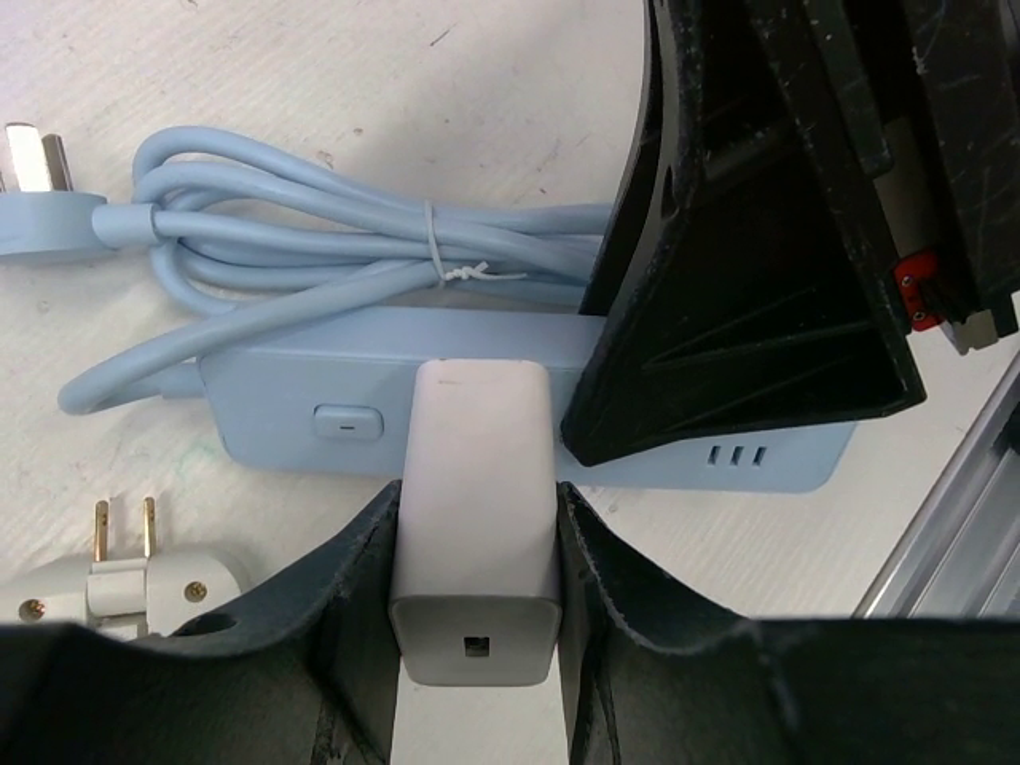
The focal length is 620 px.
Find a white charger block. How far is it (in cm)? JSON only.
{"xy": [475, 566], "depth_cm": 11.8}
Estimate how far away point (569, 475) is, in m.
0.180
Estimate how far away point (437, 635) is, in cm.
12.4
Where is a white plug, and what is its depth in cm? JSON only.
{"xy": [129, 598], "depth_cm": 17.4}
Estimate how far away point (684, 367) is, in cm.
14.1
